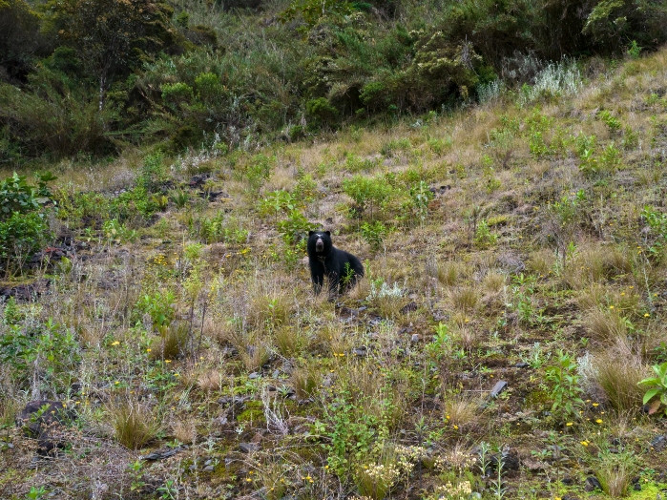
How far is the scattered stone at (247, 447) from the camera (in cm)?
290.3
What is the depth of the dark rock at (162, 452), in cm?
287.1
